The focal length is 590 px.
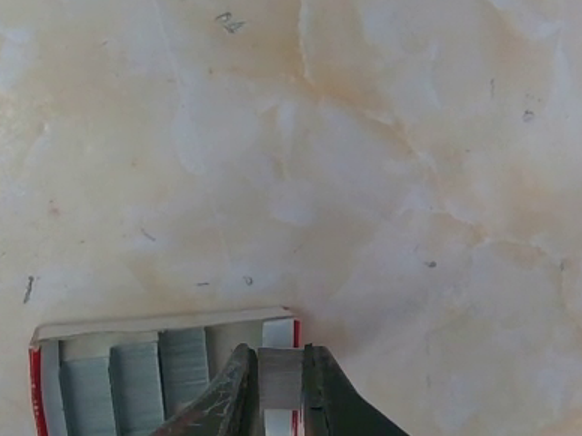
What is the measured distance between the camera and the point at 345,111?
0.159 m

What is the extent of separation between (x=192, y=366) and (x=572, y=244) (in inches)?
4.85

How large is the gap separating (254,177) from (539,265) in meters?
0.095

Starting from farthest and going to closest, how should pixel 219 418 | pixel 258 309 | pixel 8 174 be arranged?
pixel 258 309 → pixel 8 174 → pixel 219 418

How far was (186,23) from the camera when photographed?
146 mm

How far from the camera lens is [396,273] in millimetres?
171

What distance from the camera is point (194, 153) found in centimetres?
15.2

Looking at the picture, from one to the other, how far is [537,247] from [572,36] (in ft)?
0.204

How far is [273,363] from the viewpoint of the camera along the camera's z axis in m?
0.155

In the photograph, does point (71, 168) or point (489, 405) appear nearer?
point (71, 168)

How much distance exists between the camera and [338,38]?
15.6cm

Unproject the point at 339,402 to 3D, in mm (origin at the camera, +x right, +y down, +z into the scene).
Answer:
(8, 32, 100)

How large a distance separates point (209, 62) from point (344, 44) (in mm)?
35

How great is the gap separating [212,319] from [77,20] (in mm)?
80

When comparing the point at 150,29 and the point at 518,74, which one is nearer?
the point at 150,29

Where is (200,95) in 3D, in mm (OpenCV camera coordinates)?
(-22, -30, 150)

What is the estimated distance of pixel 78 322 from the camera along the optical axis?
0.152 m

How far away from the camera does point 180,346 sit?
15.8 cm

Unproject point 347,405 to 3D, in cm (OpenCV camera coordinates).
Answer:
(1.0, 3.2, 9.8)

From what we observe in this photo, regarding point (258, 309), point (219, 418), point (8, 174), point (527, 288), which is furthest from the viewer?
point (527, 288)

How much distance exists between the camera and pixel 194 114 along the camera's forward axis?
5.91 inches

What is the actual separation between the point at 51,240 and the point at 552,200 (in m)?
0.144
